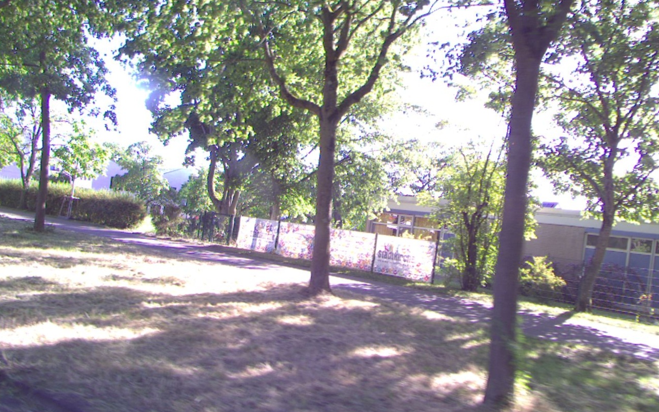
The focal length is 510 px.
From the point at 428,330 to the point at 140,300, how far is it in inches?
183

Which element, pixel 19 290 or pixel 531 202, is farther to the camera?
pixel 19 290

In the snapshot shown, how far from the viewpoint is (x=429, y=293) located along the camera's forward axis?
14608 mm

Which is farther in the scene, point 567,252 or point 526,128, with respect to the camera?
point 567,252

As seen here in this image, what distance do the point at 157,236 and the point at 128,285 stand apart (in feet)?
53.3

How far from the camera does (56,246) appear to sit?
14.9 meters

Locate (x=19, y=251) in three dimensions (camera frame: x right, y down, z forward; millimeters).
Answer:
(-7425, 1087, 12722)

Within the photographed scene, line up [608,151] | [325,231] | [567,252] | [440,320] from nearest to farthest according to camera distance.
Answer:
[440,320] → [325,231] → [608,151] → [567,252]

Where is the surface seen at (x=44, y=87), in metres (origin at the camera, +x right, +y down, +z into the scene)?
(-9.01, -3.59, 17.08)

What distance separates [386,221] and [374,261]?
8841mm

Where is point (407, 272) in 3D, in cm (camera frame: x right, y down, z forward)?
(279, 228, 1780)

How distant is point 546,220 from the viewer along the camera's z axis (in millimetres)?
21654

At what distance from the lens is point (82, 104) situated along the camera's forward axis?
1693 cm

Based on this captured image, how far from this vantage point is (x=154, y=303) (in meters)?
7.89

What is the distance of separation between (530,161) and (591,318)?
34.0ft

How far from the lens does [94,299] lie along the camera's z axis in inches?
296

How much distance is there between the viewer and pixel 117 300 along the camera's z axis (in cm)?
753

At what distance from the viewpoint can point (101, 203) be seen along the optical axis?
95.5 ft

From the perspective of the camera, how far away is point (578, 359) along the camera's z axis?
25.0 feet

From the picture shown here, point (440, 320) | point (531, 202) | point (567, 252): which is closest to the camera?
point (531, 202)

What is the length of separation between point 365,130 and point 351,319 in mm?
12897

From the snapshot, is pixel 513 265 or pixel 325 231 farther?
pixel 325 231

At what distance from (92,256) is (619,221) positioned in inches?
654
